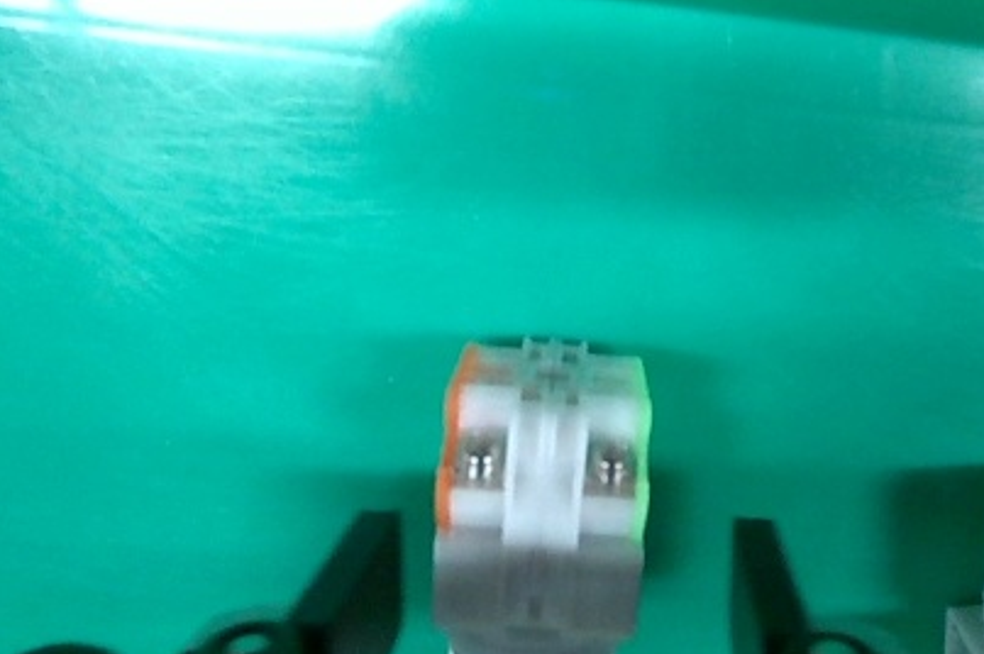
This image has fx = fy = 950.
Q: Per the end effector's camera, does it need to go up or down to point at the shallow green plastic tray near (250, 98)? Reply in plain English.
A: Up in the wrist-cam view.
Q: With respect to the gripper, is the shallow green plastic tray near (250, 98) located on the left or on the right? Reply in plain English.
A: Confirmed: left.
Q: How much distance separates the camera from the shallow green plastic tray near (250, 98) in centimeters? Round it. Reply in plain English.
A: The camera is 15 cm from the shallow green plastic tray near (250, 98).
